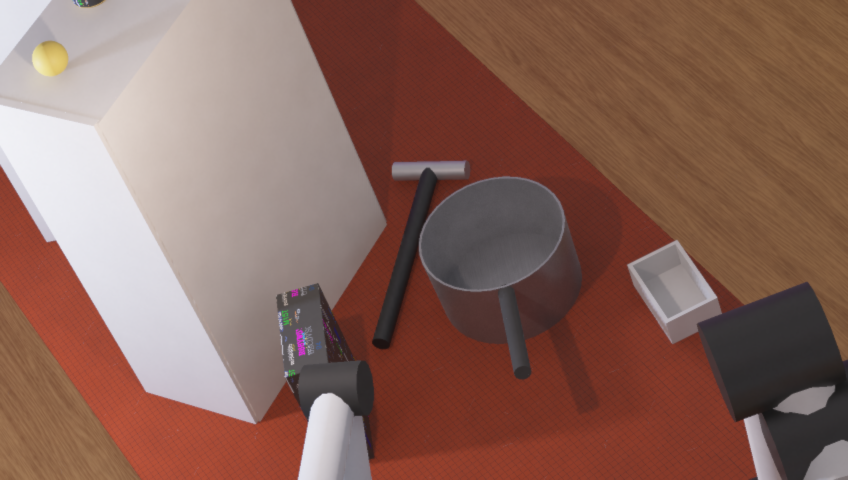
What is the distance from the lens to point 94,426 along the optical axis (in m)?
4.500

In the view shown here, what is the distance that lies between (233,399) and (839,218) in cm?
157.7

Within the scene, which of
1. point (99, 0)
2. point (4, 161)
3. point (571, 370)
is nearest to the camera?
point (99, 0)

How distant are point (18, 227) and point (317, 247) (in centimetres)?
58.6

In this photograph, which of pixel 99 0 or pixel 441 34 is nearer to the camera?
pixel 99 0

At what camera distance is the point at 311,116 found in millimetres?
3135

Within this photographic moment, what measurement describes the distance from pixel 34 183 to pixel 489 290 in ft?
1.964

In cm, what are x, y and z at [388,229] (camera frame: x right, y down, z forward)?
(-5.0, -1.5, 334.8)

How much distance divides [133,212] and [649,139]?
1900 millimetres

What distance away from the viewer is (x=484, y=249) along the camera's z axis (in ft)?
10.715

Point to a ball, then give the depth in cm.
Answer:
(50, 58), 280.4 cm

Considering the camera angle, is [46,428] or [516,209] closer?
[516,209]

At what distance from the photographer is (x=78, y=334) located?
3.380 m

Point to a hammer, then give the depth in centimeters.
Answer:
[412,235], 329.3 centimeters

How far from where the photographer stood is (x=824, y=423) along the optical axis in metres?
2.313

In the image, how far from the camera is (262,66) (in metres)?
3.016

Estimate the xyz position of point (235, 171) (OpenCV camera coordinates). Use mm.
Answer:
(-240, -87, 3012)

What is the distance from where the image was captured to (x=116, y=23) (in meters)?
2.869

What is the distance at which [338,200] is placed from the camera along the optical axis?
10.608ft
